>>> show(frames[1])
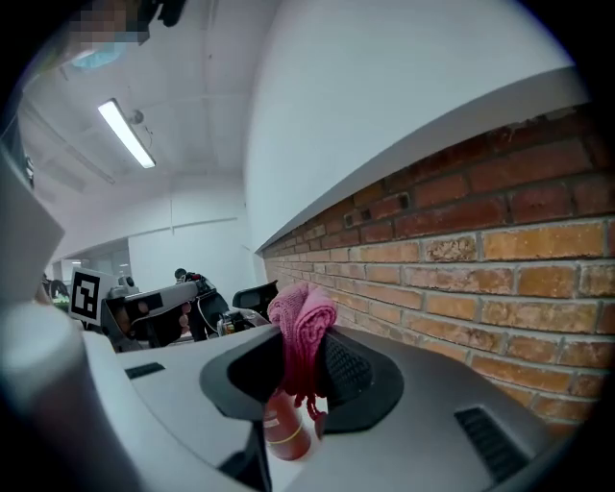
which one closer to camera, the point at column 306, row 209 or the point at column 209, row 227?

the point at column 306, row 209

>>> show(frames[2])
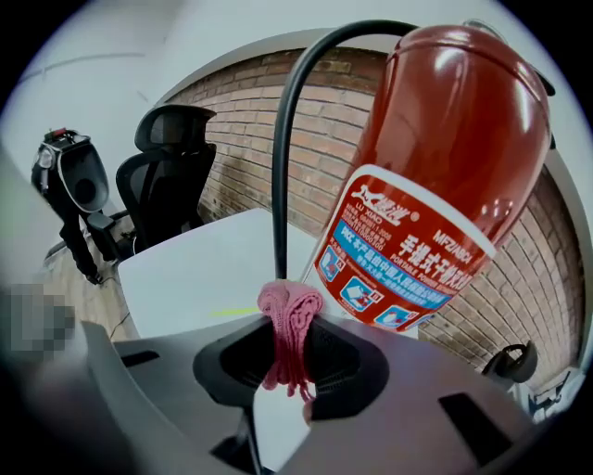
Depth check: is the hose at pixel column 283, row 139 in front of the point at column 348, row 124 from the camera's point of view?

yes

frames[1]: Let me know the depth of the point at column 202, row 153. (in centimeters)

185.7 cm

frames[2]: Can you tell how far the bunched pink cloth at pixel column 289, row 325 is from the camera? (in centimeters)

9.3 cm

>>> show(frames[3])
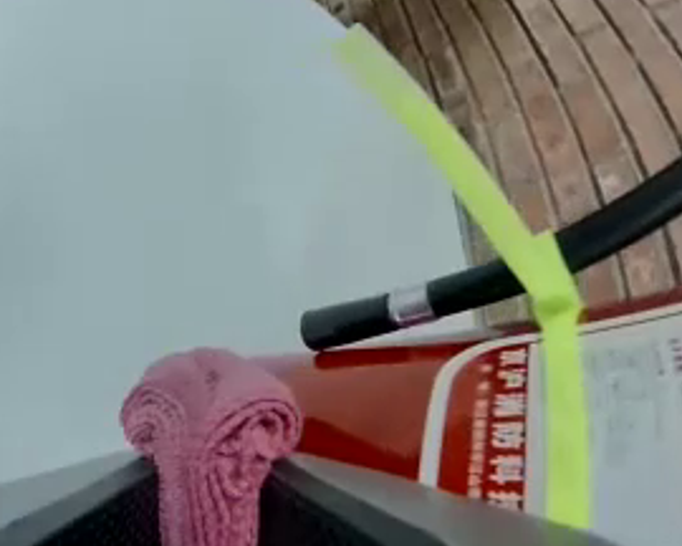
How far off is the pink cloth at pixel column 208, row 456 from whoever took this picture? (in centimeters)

8.6 cm

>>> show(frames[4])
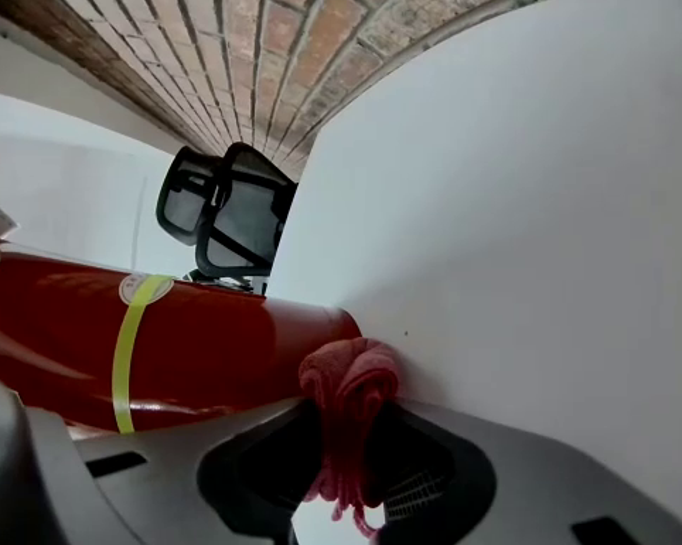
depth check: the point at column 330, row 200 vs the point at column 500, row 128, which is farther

the point at column 330, row 200

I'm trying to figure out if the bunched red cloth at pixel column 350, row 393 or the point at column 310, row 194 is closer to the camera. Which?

the bunched red cloth at pixel column 350, row 393

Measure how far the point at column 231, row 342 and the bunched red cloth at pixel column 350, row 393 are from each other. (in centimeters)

7.2 cm

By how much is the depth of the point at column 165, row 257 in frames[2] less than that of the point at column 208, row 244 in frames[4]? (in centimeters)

34.5 cm

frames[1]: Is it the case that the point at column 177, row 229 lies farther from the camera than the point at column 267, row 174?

yes

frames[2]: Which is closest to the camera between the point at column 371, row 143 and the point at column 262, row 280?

the point at column 371, row 143

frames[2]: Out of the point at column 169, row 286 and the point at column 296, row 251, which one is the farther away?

the point at column 296, row 251

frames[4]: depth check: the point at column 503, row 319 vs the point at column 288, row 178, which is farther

the point at column 288, row 178

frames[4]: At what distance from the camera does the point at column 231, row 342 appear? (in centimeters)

11.0 cm

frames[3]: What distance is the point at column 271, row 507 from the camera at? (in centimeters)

9.2 cm

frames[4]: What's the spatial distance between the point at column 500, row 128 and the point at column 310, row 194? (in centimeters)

36.2 cm

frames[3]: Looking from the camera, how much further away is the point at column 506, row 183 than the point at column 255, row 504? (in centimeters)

45.2 cm

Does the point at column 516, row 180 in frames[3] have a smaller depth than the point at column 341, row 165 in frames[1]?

no

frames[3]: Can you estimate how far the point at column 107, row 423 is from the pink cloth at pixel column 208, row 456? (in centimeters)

8.1 cm

